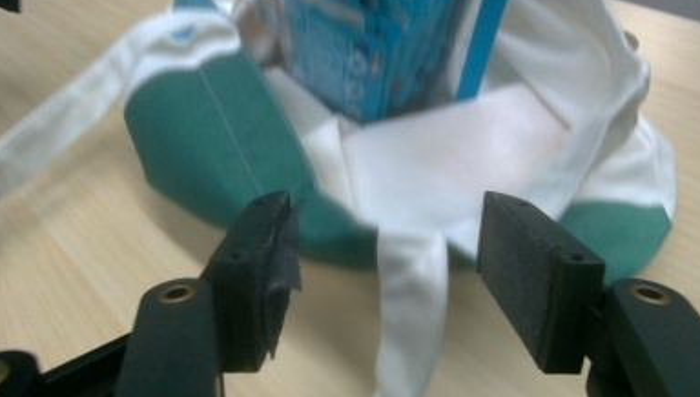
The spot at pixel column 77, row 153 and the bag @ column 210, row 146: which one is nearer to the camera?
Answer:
The bag @ column 210, row 146.
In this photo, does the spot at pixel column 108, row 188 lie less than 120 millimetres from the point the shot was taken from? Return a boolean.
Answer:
False
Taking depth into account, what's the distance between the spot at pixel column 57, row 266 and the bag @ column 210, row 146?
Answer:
100 millimetres.
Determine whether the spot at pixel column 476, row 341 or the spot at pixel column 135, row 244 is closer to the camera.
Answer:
The spot at pixel column 476, row 341.
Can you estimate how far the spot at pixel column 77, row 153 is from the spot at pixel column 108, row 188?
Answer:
43 millimetres.
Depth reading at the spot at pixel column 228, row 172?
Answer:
197 millimetres.
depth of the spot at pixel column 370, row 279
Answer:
195 millimetres.
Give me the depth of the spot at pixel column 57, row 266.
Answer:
202 millimetres.
